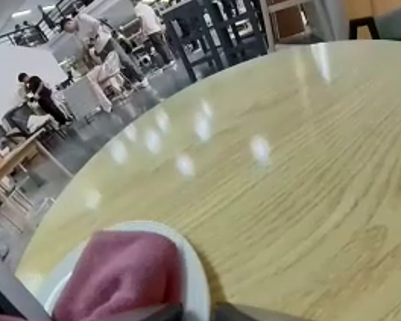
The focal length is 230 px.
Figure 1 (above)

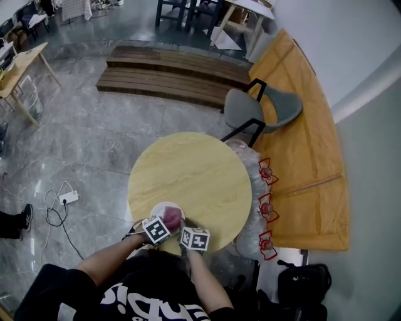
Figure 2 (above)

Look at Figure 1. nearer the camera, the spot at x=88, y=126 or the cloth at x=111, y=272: cloth at x=111, y=272
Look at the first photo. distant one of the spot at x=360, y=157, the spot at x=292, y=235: spot at x=360, y=157
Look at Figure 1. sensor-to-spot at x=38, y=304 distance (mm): 101
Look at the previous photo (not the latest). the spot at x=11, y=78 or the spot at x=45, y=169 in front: spot at x=45, y=169
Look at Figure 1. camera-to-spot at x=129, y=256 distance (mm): 119
